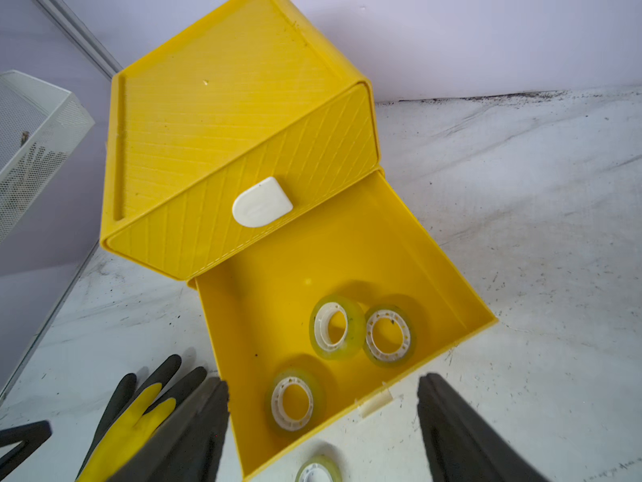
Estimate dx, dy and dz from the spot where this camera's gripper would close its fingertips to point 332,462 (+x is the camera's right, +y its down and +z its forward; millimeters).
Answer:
(11, 152, 172)

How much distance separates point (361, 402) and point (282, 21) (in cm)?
26.3

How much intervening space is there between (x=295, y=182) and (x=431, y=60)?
324 mm

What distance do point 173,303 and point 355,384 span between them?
1.040 feet

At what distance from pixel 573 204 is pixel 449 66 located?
0.230m

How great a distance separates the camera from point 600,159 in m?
0.315

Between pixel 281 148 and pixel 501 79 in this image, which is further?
pixel 501 79

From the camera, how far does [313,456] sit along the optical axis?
277 millimetres

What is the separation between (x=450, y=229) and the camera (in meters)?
0.333

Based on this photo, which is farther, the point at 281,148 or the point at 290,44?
the point at 290,44

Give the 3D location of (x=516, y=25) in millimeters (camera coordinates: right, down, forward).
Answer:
(234, -241, 318)

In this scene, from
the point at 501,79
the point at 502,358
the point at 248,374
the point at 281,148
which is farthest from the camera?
the point at 501,79

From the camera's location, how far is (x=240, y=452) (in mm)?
177

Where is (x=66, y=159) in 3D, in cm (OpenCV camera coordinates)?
(-42.2, -12.6, 44.1)

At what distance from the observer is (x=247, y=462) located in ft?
0.584

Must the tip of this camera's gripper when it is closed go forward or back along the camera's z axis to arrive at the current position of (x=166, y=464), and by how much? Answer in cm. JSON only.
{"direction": "back", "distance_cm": 3.1}

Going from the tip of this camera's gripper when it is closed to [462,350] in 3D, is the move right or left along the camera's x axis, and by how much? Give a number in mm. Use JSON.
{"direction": "right", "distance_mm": 144}

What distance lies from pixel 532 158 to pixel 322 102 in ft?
1.063

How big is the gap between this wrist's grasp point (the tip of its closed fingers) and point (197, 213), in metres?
0.131

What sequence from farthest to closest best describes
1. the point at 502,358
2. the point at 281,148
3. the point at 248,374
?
the point at 502,358
the point at 248,374
the point at 281,148

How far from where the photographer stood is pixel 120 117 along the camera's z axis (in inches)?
8.93

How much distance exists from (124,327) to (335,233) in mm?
376

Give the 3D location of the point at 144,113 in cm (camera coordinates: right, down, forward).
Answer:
(-14.6, -9.8, 22.1)

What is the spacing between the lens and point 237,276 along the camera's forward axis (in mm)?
294

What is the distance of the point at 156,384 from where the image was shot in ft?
1.073

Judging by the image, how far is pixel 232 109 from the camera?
0.604 feet

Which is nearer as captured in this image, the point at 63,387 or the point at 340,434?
the point at 340,434
